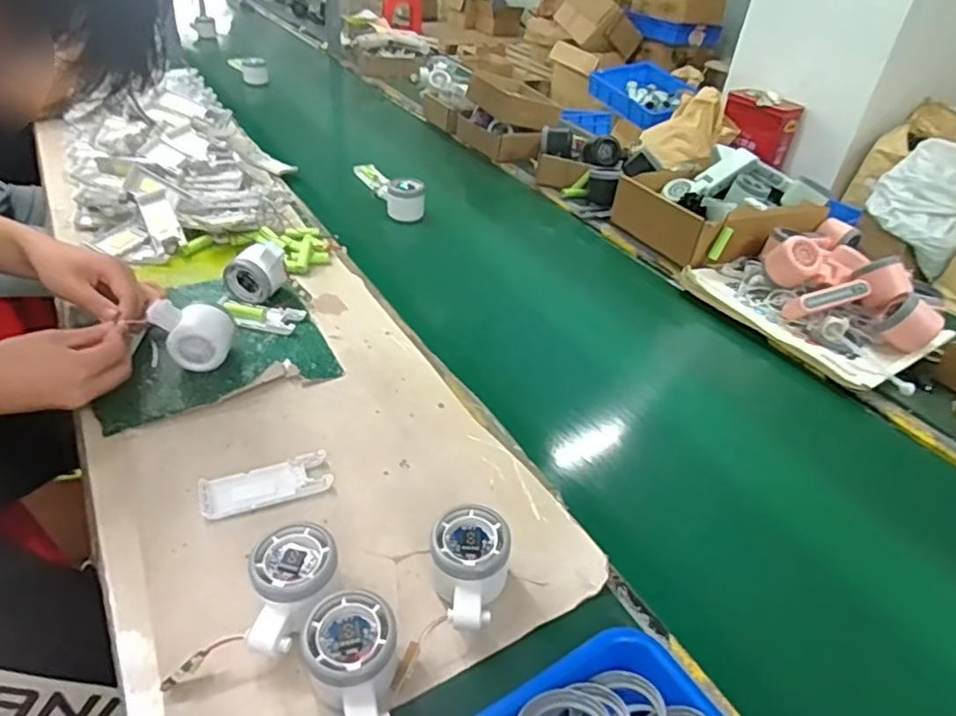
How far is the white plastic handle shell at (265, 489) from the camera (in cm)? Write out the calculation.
Edge pixels: (199, 506), (332, 473)
True size ≈ 11.5 cm
Apparent size = √((332 − 199)² + (506 − 473)²) = 137 px
Focal length ≈ 630 px
Distance = focal length × true size ÷ apparent size = 630 × 11.5 ÷ 137 = 52.9 cm
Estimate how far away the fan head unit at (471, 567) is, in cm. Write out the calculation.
Edge pixels: (470, 504), (470, 630)
True size ≈ 9.2 cm
Apparent size = 630 − 504 = 126 px
Distance = focal length × true size ÷ apparent size = 630 × 9.2 ÷ 126 = 46.0 cm
